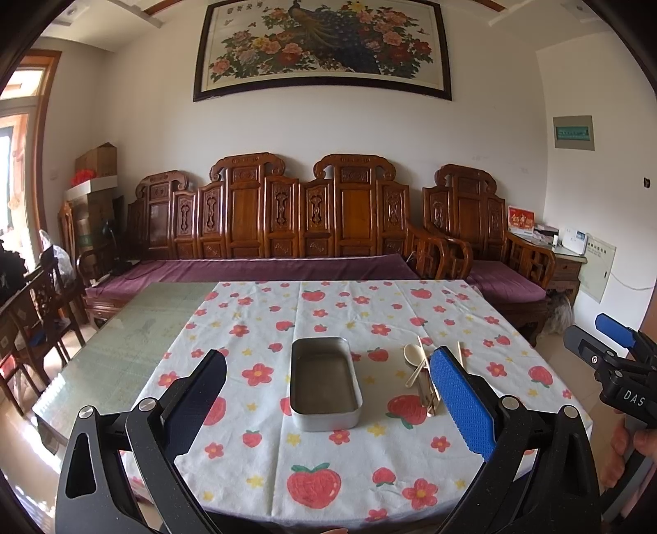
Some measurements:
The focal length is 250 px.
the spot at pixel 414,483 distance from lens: 0.273 m
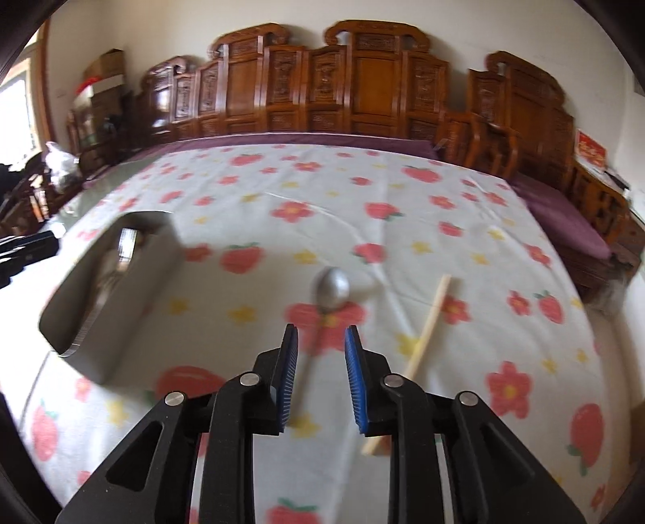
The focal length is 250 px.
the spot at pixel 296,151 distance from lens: 0.527 m
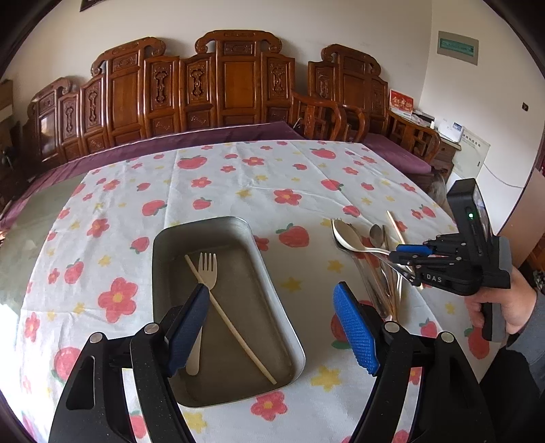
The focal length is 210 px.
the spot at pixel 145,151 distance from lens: 0.829 m
